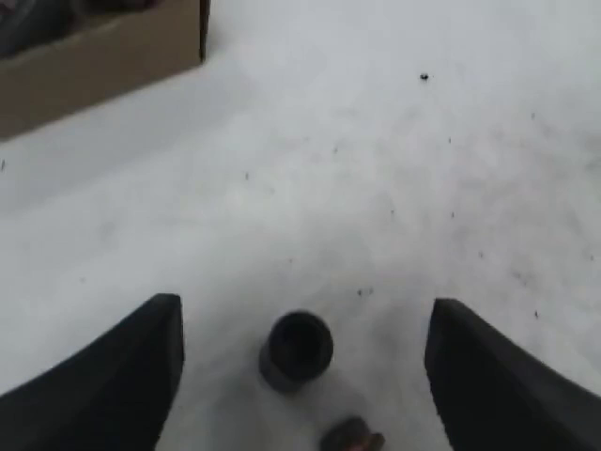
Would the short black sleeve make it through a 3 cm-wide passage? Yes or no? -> Yes
